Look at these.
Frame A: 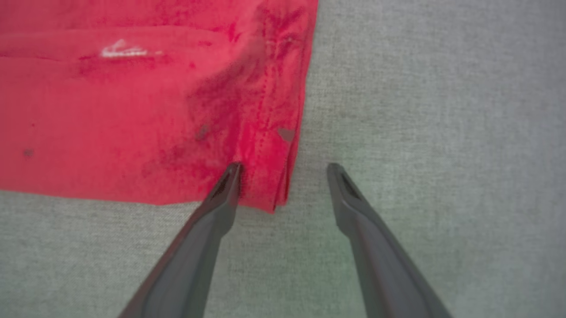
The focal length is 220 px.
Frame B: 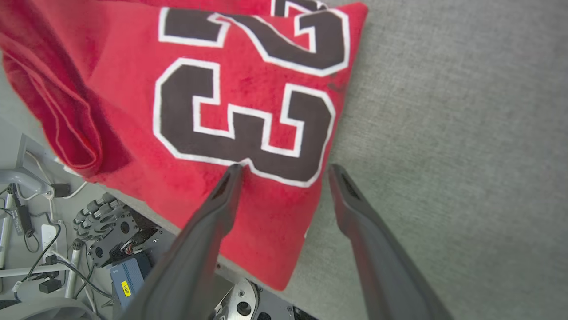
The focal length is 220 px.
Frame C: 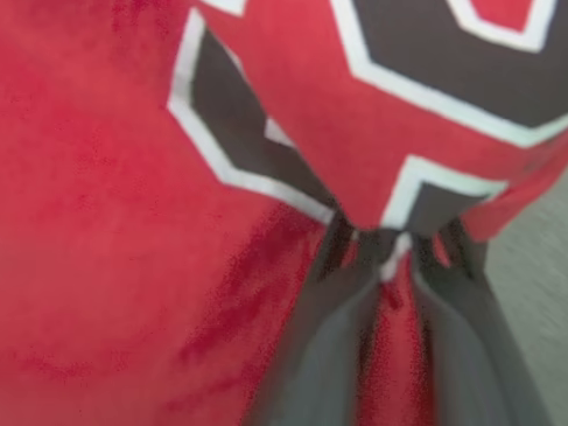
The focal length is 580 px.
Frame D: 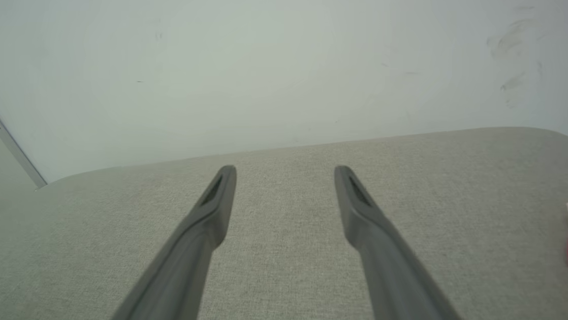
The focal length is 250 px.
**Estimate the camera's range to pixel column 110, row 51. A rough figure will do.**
61 cm

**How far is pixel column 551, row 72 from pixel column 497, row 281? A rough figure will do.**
55 cm

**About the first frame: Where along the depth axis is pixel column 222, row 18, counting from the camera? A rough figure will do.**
10 cm

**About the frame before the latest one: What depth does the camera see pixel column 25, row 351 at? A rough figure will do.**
16 cm

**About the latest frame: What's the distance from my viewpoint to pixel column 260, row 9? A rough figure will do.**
52 cm

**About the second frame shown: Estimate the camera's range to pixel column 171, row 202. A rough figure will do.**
13 cm

